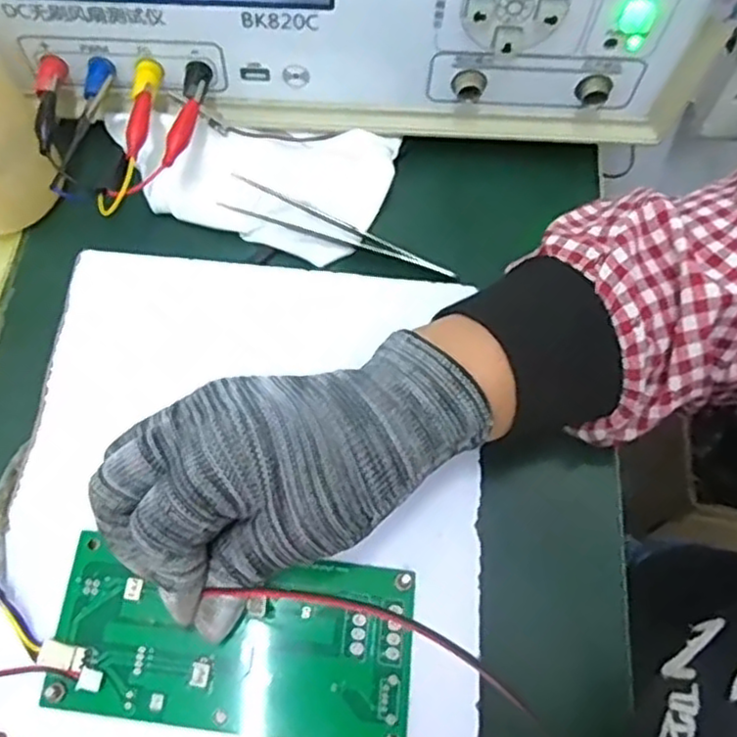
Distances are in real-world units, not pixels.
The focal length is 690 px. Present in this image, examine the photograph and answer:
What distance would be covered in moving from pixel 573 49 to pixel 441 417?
0.191m

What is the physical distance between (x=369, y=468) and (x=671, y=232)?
0.513ft

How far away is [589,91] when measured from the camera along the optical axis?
34.8 centimetres

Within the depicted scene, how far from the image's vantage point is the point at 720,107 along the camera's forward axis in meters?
0.536

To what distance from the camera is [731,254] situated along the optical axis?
28.6cm

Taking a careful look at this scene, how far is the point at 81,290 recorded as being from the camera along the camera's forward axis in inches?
12.54

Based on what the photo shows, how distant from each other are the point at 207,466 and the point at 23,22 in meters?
0.248

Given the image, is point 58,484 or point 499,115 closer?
point 58,484

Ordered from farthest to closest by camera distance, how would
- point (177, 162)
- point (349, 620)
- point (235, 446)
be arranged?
point (177, 162), point (349, 620), point (235, 446)

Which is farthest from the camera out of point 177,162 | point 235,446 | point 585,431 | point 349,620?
point 177,162

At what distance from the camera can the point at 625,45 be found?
326 mm

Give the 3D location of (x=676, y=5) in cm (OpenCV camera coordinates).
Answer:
(12.7, -15.2, 30.7)

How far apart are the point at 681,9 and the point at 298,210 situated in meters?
0.186

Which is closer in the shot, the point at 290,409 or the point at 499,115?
the point at 290,409

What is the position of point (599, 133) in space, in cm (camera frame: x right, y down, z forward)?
(11.5, -11.8, 36.6)

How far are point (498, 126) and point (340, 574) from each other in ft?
0.780

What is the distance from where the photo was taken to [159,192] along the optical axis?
0.349 m

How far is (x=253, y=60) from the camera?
1.108 feet

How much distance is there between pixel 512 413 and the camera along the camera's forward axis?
26.6 cm

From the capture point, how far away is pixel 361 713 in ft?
0.832

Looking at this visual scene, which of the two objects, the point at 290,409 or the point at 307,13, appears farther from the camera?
the point at 307,13

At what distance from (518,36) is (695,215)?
111mm

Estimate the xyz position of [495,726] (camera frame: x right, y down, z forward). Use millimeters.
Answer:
(49, 141, 278)
